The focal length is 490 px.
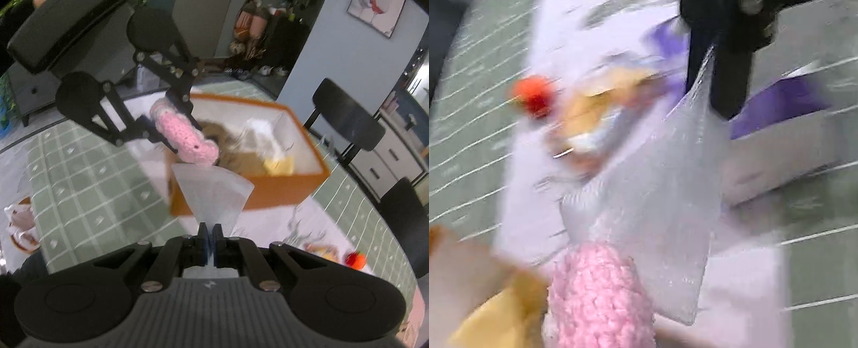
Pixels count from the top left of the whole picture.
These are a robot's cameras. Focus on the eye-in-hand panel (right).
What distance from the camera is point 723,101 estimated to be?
142 mm

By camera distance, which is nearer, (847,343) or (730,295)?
(847,343)

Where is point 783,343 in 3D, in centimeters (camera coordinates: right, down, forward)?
(8.1, 9.4, 25.9)

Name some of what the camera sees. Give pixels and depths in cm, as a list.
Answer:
- purple box [781, 105]: 25.5 cm

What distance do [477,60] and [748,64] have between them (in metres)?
0.633

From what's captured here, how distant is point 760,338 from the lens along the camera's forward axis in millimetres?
268

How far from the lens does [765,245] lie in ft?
0.974

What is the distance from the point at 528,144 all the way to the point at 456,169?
13.0cm

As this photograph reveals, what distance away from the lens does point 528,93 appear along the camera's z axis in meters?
0.498

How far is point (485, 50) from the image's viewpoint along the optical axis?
685mm

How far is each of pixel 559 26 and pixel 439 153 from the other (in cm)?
22.8

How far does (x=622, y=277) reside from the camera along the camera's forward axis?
0.121 meters

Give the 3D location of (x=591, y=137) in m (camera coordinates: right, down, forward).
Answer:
(-0.043, -0.031, 0.412)

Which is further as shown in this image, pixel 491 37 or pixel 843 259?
pixel 491 37

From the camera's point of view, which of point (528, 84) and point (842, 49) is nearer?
point (842, 49)

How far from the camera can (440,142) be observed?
2.058 feet

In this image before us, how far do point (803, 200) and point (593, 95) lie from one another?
201mm

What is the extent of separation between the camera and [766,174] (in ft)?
0.952
